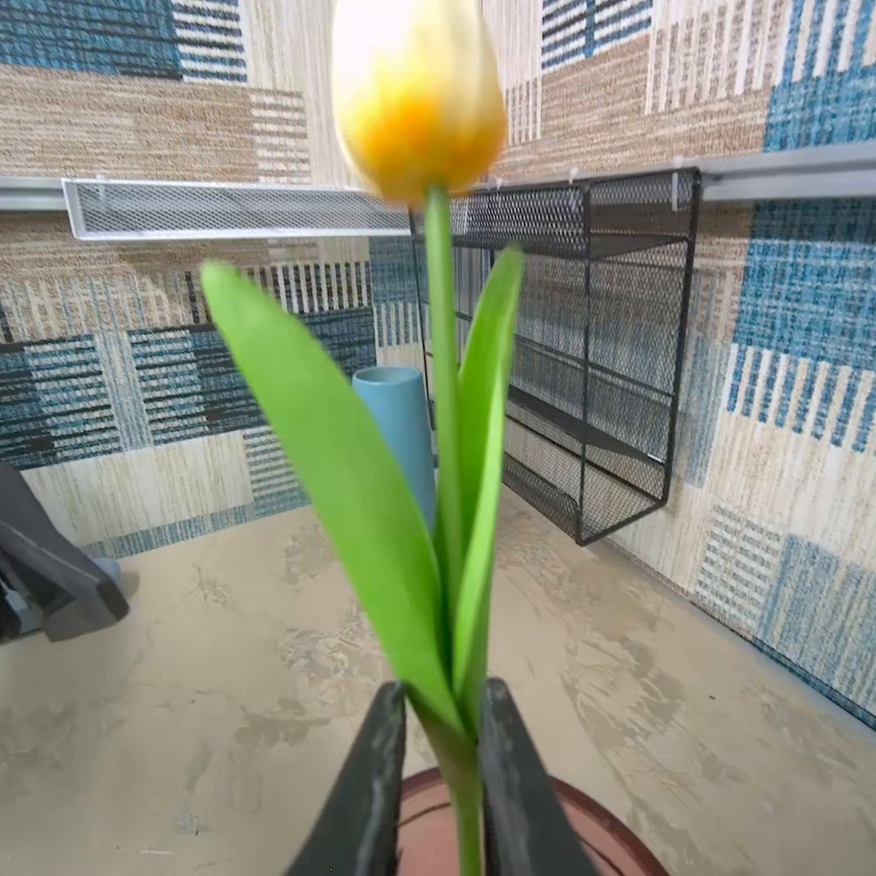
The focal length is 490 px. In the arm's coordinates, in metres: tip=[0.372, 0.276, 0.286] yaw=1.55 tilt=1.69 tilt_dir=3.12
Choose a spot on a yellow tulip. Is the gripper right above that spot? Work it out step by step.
Yellow tulip: at (418, 101)
Going straight down, the gripper lands at: (437, 713)
Gap right in the picture ≈ -0.003 m
Gap up in the picture ≈ 0.024 m
Picture right, in the arm's axes = (cos(yaw), sin(yaw)) = (cos(1.55), sin(1.55)) = (0.021, 1.000)
Picture up, in the arm's axes = (-sin(yaw), cos(yaw)) = (-1.000, 0.021)
Move = gap right × picture right + gap up × picture up = -0.003 × (0.021, 1.000) + 0.024 × (-1.000, 0.021) = (-0.024, -0.002) m
Goal = tip + move = (0.372, 0.276) + (-0.024, -0.002) = (0.348, 0.274) m
Length of the move = √((-0.024)² + (-0.002)²) = 0.024 m
Lined up (within 0.02 m)? 0.024 ≥ 0.02, so no
